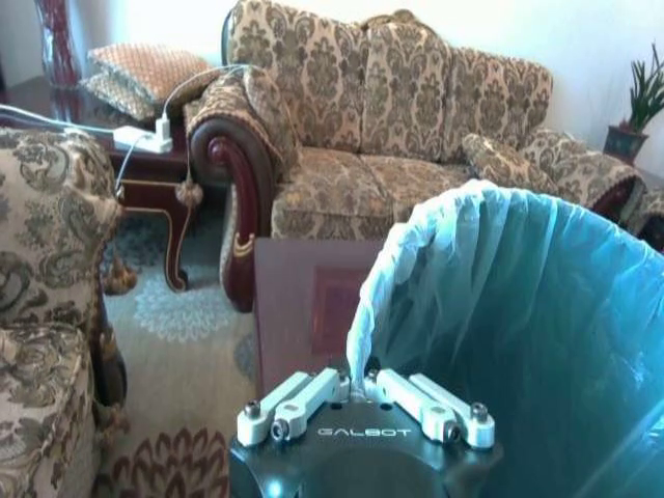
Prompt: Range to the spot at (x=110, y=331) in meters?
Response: Roughly 0.94 m

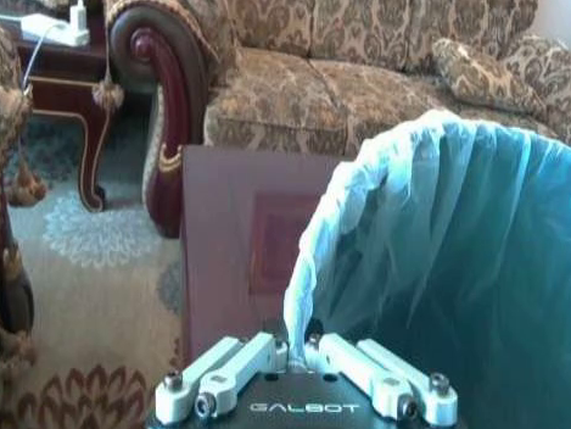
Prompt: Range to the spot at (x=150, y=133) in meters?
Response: Roughly 1.43 m

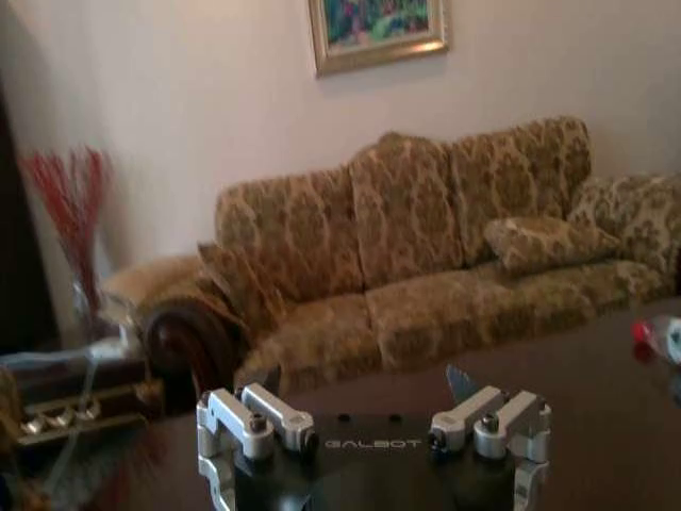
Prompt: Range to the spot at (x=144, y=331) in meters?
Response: Roughly 1.24 m

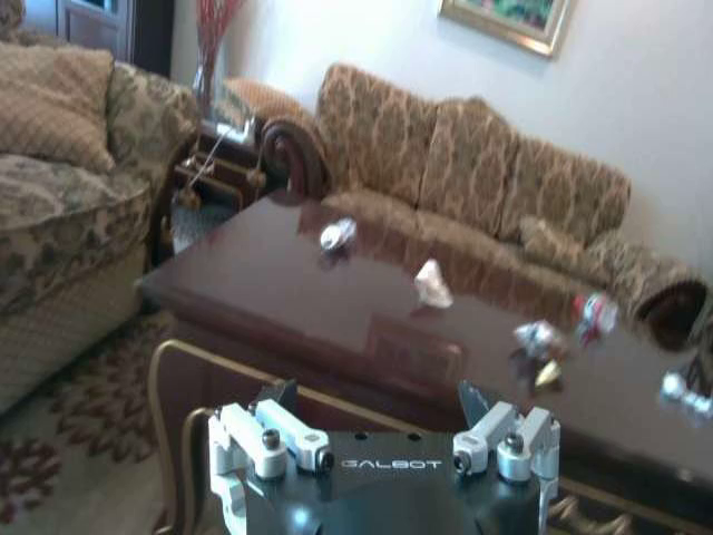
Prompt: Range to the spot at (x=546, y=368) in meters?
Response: Roughly 0.75 m

